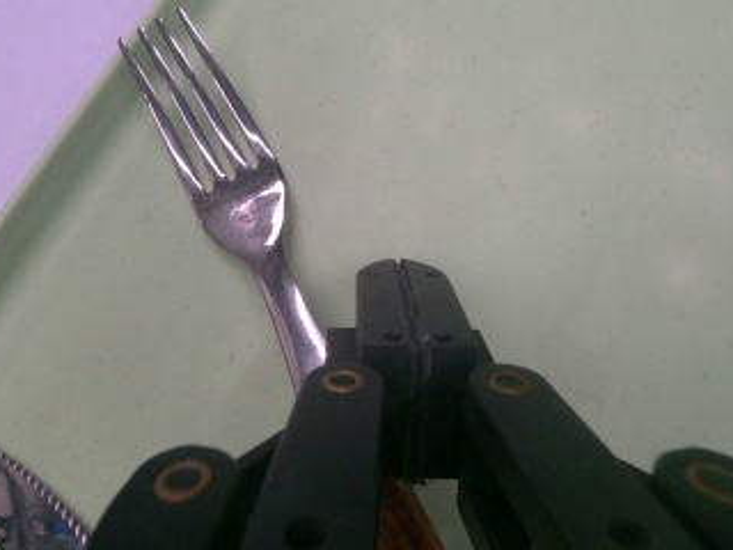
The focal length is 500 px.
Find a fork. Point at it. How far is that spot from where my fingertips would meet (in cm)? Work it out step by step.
Where the fingertips would meet: pixel (388, 308), depth ≈ 11.4 cm
Fork: pixel (237, 182), depth ≈ 12.8 cm
Forward = object depth − fingertip depth = 12.8 − 11.4 = 1.4 cm
Right of the fingertips ≈ -3.8 cm
Down from the fingertips ≈ -3.1 cm
Total distance = √(forward² + right² + down²) = √(1.4² + (-3.8)² + (-3.1)²) = 5.1 cm
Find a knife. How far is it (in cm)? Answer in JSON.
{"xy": [26, 519], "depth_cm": 11.3}
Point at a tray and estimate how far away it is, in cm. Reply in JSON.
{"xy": [569, 152], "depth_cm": 12.0}
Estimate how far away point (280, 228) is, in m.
0.123
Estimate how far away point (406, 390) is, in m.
0.075
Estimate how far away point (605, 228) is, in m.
0.114
